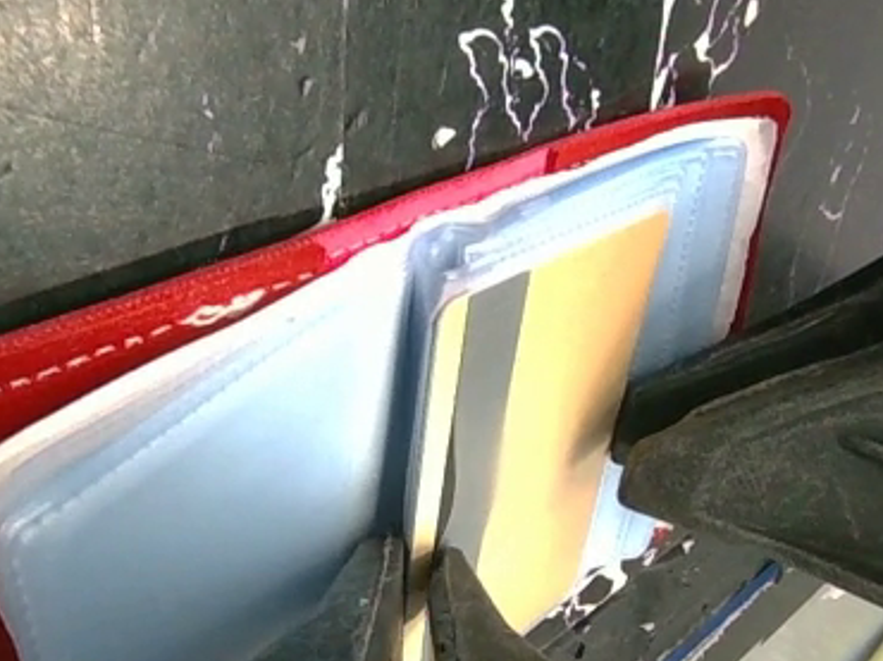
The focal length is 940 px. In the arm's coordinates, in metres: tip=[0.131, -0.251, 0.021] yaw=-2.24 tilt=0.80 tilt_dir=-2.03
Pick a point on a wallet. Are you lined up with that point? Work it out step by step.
Wallet: pixel (70, 516)
Where the gripper would land if lowered vertically: (380, 538)
Offset right in the image ≈ -0.048 m
Offset up in the image ≈ 0.044 m
Image right, in the arm's axes = (cos(yaw), sin(yaw)) = (cos(-2.24), sin(-2.24)) = (-0.620, -0.784)
Image up, in the arm's axes = (-sin(yaw), cos(yaw)) = (0.784, -0.620)
Move = offset right * image right + offset up * image up = -0.048 * (-0.620, -0.784) + 0.044 * (0.784, -0.620) = (0.064, 0.010) m
Goal = tip + move = (0.131, -0.251) + (0.064, 0.010) = (0.195, -0.241) m
Distance to move = sqrt(0.064^2 + 0.010^2) = 0.065 m
Lined up (within 0.02 m)? 0.065 >= 0.02, so no
